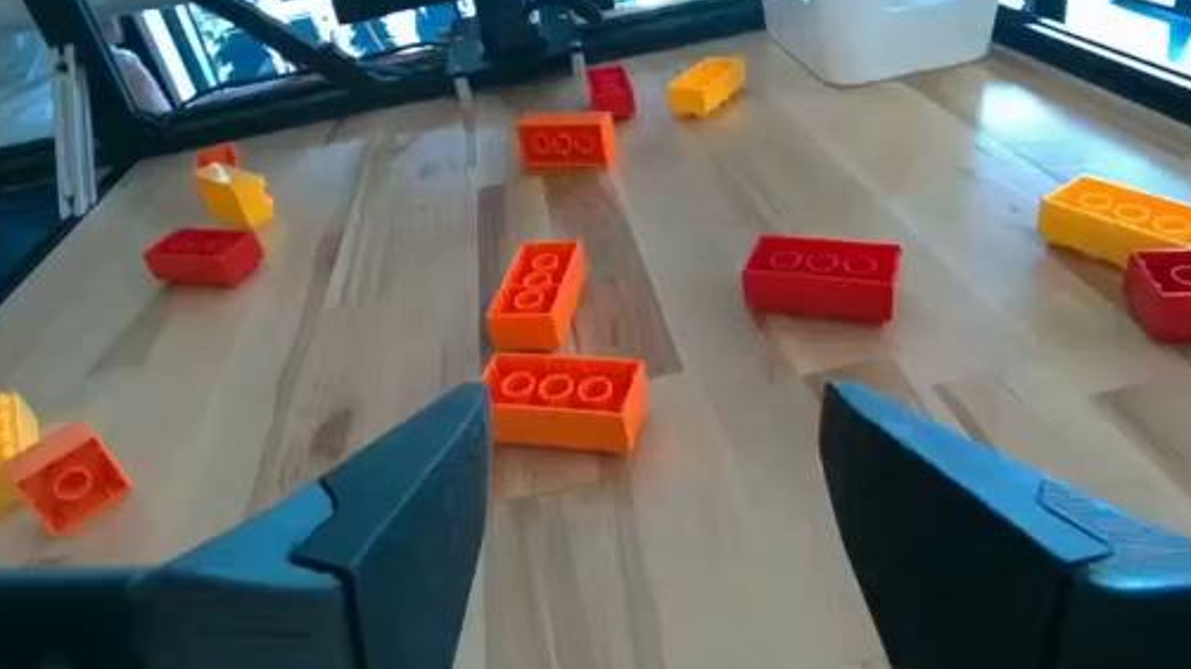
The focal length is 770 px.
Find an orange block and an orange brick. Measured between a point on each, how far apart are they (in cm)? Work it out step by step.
Orange block: pixel (568, 399), depth ≈ 29.6 cm
Orange brick: pixel (67, 478), depth ≈ 30.5 cm
Gap across the image ≈ 20.4 cm
Depth gap = 30.5 − 29.6 = 0.9 cm
Total distance = √(gap across the image² + depth gap²) = √(20.4² + 0.9²) = 20.4 cm
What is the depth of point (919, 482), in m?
0.08
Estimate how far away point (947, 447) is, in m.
0.08
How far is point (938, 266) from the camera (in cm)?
36.5
